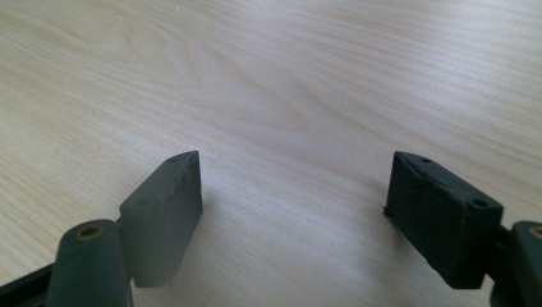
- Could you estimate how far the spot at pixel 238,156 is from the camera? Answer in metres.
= 0.118
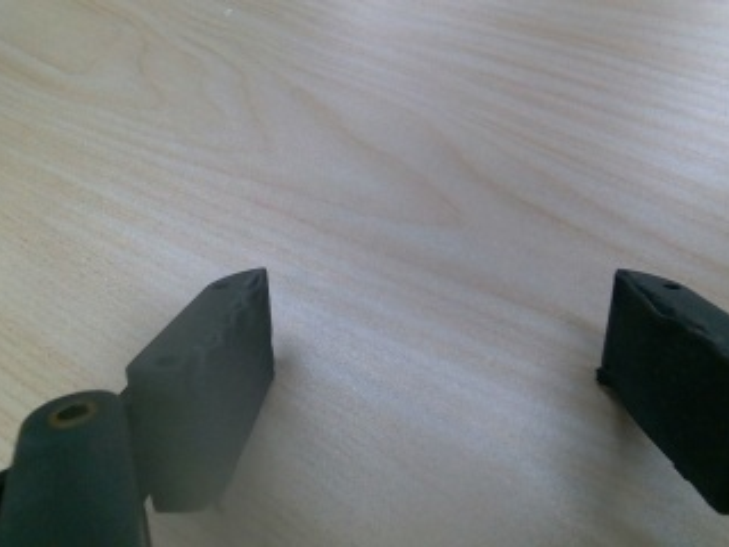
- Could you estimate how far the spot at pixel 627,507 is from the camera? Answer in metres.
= 0.091
